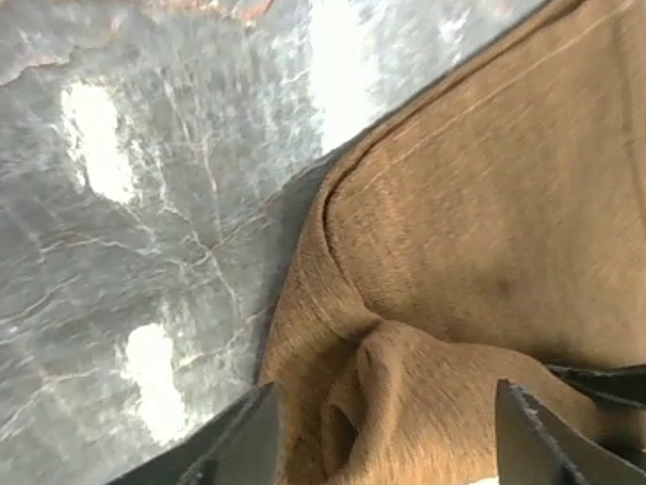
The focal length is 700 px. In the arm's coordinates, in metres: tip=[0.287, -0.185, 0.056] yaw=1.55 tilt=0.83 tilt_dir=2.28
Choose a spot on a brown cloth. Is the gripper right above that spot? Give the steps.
Brown cloth: pixel (492, 231)
Where the gripper would land: (273, 337)
Error right in the picture ≈ 0.087 m
Error up in the picture ≈ 0.013 m
Picture right, in the arm's axes = (cos(yaw), sin(yaw)) = (cos(1.55), sin(1.55)) = (0.021, 1.000)
Picture up, in the arm's axes = (-sin(yaw), cos(yaw)) = (-1.000, 0.021)
Move = error right * picture right + error up * picture up = 0.087 * (0.021, 1.000) + 0.013 * (-1.000, 0.021) = (-0.011, 0.087) m
Goal = tip + move = (0.287, -0.185) + (-0.011, 0.087) = (0.276, -0.098) m
Distance to move = sqrt((-0.011)^2 + 0.087^2) = 0.088 m
Lined up (within 0.02 m)? 0.088 >= 0.02, so no
